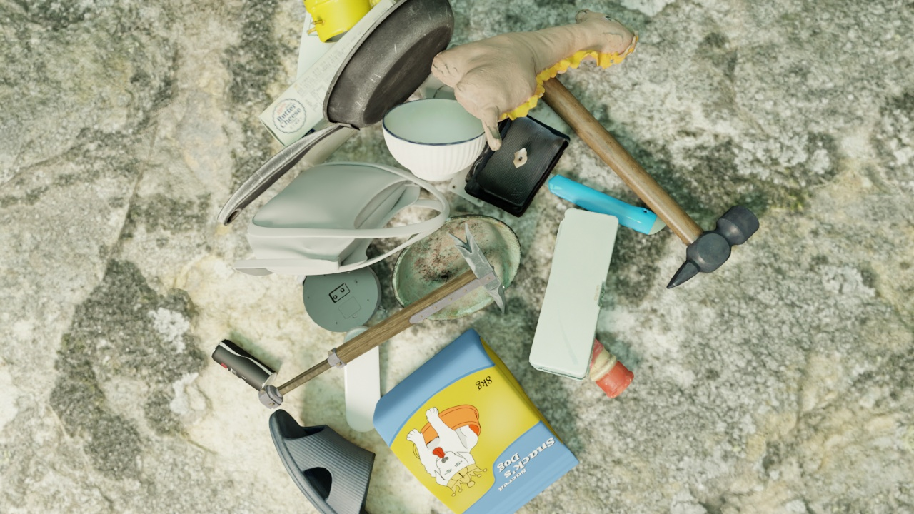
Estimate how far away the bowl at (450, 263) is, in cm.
77.3
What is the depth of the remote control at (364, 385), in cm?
80.8
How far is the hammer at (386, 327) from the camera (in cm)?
76.5
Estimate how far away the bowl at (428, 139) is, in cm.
73.3
